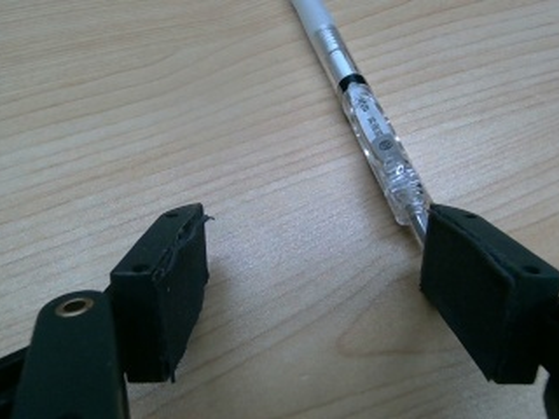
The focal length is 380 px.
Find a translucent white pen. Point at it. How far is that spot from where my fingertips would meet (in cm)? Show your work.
Where the fingertips would meet: pixel (312, 231), depth ≈ 11.2 cm
Translucent white pen: pixel (397, 177), depth ≈ 10.6 cm
Ahead = object depth − fingertip depth = 10.6 − 11.2 = -0.6 cm
Right of the fingertips ≈ 2.3 cm
Down from the fingertips ≈ -1.5 cm
Straight-line distance = √(ahead² + right² + down²) = √((-0.6)² + 2.3² + (-1.5)²) = 2.8 cm
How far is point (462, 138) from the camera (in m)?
0.131
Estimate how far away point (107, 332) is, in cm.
5.8
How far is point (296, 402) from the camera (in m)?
0.090
